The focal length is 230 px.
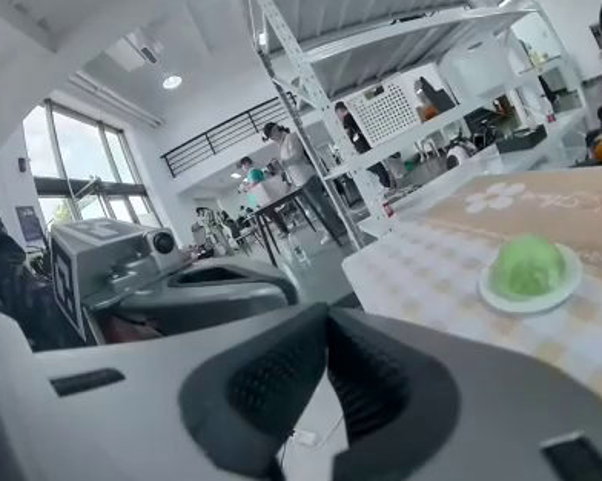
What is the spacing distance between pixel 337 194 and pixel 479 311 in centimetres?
110.5

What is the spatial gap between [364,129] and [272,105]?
250.37 inches

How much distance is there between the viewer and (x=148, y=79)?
4510 millimetres

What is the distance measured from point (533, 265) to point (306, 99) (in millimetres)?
862

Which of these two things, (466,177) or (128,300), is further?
(466,177)

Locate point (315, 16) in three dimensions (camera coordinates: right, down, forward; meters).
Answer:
(0.046, -1.220, 0.908)

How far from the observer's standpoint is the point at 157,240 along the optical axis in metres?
0.172

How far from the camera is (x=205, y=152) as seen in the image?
20.810ft

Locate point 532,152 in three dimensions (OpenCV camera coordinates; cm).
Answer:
(121.7, -40.0, 81.4)

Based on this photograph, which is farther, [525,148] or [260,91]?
[260,91]

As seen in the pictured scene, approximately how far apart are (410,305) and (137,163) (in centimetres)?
708.8

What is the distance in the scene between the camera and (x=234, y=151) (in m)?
6.326

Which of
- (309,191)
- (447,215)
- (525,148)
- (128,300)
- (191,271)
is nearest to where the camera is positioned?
(128,300)

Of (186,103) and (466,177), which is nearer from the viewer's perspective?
(466,177)

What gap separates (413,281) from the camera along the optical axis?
447 mm

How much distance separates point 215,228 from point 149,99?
13.794 feet

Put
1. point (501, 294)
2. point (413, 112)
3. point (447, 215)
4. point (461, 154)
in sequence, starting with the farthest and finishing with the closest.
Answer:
point (461, 154)
point (413, 112)
point (447, 215)
point (501, 294)

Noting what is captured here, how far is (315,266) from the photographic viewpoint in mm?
2251

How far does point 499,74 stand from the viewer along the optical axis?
2.044 ft

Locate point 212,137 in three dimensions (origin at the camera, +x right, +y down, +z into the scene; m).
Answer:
(-2.665, -2.903, 6.214)

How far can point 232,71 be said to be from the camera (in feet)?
18.109

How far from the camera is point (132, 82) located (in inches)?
169.38

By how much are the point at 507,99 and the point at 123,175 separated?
9.121 meters
